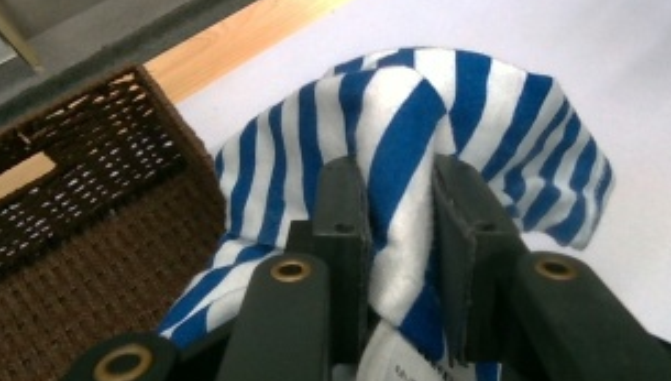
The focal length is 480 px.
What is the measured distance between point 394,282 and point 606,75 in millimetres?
446

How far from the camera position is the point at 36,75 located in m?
1.322

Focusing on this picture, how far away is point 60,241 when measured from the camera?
383 millimetres

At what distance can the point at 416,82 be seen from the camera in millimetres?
97

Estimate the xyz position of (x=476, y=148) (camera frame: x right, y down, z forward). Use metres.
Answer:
(0.032, -0.010, 0.108)

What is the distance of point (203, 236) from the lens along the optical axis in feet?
1.239

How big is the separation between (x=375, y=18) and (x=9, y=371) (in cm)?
43.8

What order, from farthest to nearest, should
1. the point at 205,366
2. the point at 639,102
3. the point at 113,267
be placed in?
the point at 639,102, the point at 113,267, the point at 205,366

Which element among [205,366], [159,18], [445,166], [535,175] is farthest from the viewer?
[159,18]

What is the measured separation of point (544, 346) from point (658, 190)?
39.1cm

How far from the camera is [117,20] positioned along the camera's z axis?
1.423 meters

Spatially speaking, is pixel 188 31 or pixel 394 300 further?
pixel 188 31

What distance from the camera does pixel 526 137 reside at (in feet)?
0.362

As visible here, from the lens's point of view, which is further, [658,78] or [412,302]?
[658,78]

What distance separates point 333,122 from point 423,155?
0.082ft

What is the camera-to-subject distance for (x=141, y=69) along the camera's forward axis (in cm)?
31.7

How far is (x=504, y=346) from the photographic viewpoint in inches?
3.03

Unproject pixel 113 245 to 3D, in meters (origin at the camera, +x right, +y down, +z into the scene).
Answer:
(-0.175, 0.043, 0.379)

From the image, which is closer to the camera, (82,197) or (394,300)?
(394,300)

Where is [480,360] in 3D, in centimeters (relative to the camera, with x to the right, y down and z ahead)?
(2.4, 2.8, 8.0)

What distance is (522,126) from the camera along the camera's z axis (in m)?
0.106

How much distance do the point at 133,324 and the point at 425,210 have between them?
1.036 feet

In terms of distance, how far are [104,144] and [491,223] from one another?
340 millimetres
